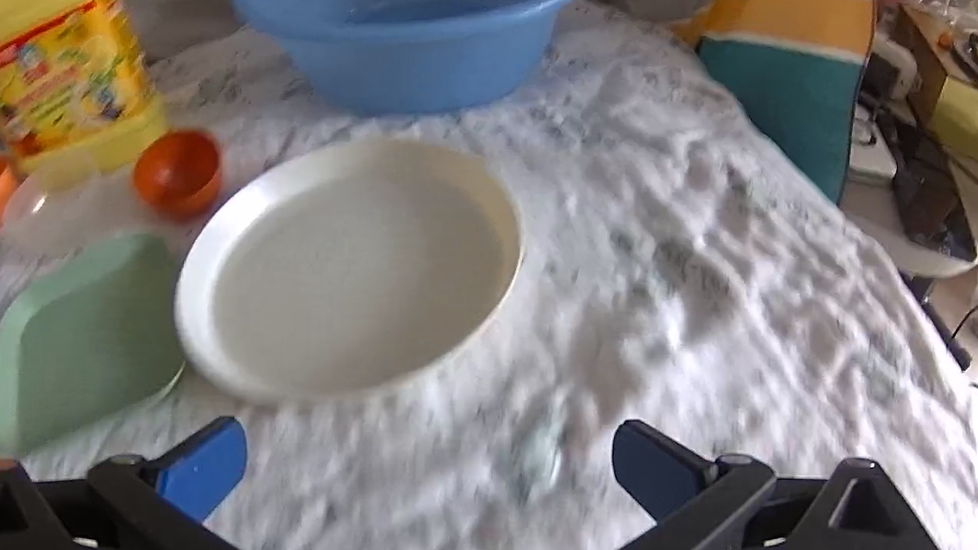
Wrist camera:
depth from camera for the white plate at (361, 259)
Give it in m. 0.315 m
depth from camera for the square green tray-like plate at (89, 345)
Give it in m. 0.298 m
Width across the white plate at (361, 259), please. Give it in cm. 18.9 cm
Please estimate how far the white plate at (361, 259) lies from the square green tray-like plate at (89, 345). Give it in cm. 17.5 cm
